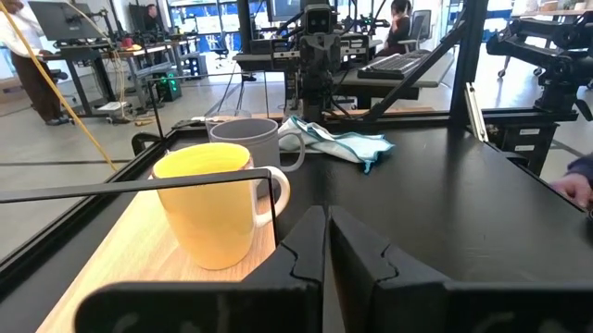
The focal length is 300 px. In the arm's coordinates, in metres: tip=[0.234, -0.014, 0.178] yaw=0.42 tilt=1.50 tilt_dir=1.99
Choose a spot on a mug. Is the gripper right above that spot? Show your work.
Mug: pixel (215, 220)
Where the gripper would land: below the picture
Error right in the picture ≈ -0.084 m
Error up in the picture ≈ 0.120 m
Picture right, in the arm's axes = (cos(yaw), sin(yaw)) = (cos(0.42), sin(0.42)) = (0.913, 0.408)
Picture up, in the arm's axes = (-sin(yaw), cos(yaw)) = (-0.408, 0.913)
Move = error right × picture right + error up × picture up = -0.084 × (0.913, 0.408) + 0.120 × (-0.408, 0.913) = (-0.126, 0.075) m
Target = tip + move = (0.234, -0.014) + (-0.126, 0.075) = (0.108, 0.061) m
Distance to move = √((-0.126)² + 0.075²) = 0.147 m
Lined up (within 0.02 m)? 0.147 ≥ 0.02, so no
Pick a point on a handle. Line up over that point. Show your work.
Handle: pixel (262, 217)
Where the gripper would land: below the picture
Error right in the picture ≈ -0.053 m
Error up in the picture ≈ 0.168 m
Picture right, in the arm's axes = (cos(yaw), sin(yaw)) = (cos(0.42), sin(0.42)) = (0.913, 0.408)
Picture up, in the arm's axes = (-sin(yaw), cos(yaw)) = (-0.408, 0.913)
Move = error right × picture right + error up × picture up = -0.053 × (0.913, 0.408) + 0.168 × (-0.408, 0.913) = (-0.117, 0.132) m
Target = tip + move = (0.234, -0.014) + (-0.117, 0.132) = (0.117, 0.118) m
Distance to move = √((-0.117)² + 0.132²) = 0.176 m
Lined up before moving (within 0.02 m)? 0.176 ≥ 0.02, so no
